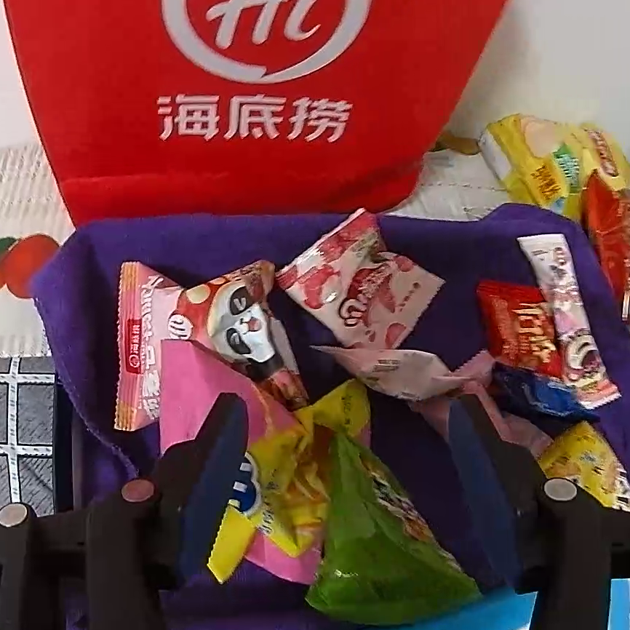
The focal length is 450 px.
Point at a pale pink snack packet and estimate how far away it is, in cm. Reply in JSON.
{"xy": [369, 294], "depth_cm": 24.4}
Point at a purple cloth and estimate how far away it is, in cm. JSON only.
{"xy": [256, 606], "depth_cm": 16.3}
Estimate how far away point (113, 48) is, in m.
0.151
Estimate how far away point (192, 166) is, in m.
0.226
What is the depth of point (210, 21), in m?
0.153
